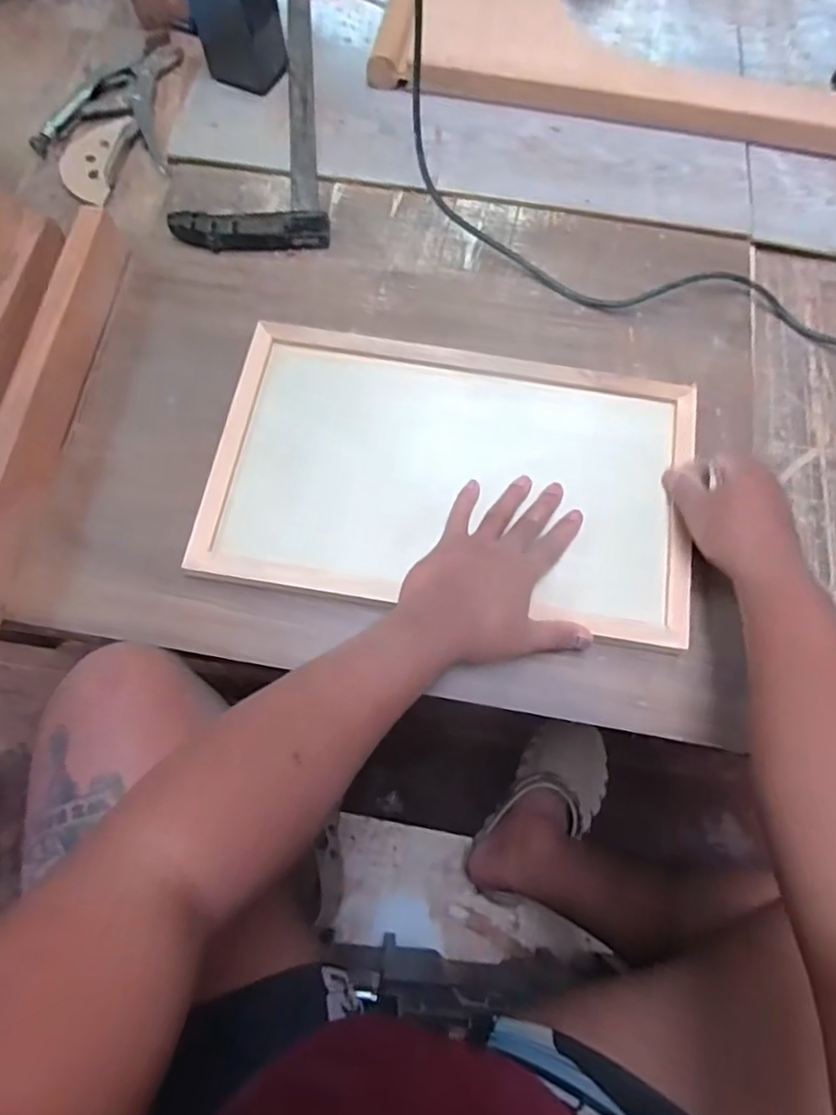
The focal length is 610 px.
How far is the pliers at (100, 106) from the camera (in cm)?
66.8
